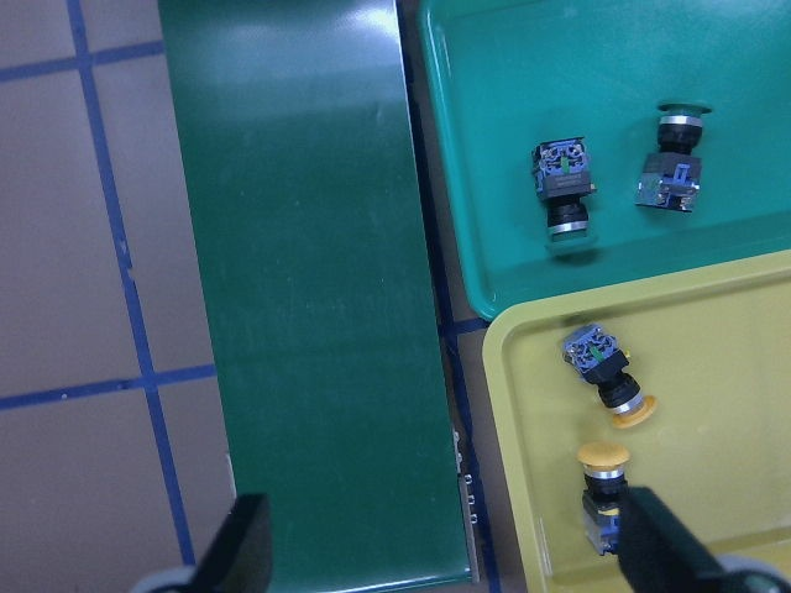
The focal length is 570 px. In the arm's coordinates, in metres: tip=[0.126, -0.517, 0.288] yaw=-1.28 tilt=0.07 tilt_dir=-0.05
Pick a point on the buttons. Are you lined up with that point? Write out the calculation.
Buttons: at (562, 187)
Going straight down, the gripper lands at: (410, 374)
Gap right in the image ≈ 0.114 m
Gap up in the image ≈ 0.129 m
Image right, in the arm's axes = (cos(yaw), sin(yaw)) = (cos(-1.28), sin(-1.28)) = (0.287, -0.958)
Image up, in the arm's axes = (-sin(yaw), cos(yaw)) = (0.958, 0.287)
Move = gap right × image right + gap up × image up = 0.114 × (0.287, -0.958) + 0.129 × (0.958, 0.287) = (0.156, -0.072) m
New position = tip + move = (0.126, -0.517) + (0.156, -0.072) = (0.282, -0.589) m
Length of the move = √(0.156² + (-0.072)²) = 0.172 m
Lined up (within 0.02 m)? 0.172 ≥ 0.02, so no
